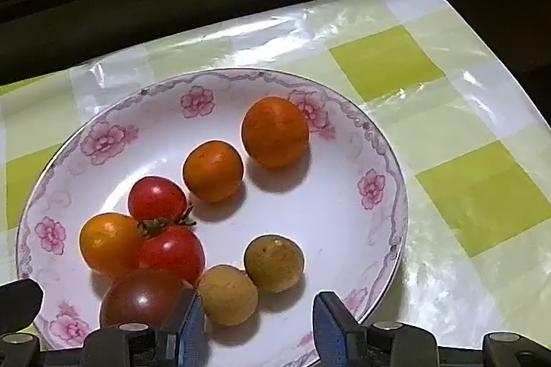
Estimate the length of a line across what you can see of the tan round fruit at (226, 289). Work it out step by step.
Actual size ≈ 2.7 cm
Opposite edges: (218, 266), (240, 325)
Apparent size = √((240 - 218)² + (325 - 266)²) = 63 px
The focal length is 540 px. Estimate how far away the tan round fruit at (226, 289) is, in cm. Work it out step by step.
Distance from the camera = focal length · actual size / apparent size = 540 · 2.7 / 63 = 23.1 cm
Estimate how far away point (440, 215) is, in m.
0.26
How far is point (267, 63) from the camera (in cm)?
34.4
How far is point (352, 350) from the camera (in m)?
0.10
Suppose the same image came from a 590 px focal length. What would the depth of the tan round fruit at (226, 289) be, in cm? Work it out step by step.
Distance from the camera = focal length · actual size / apparent size = 590 · 2.7 / 63 = 25.3 cm
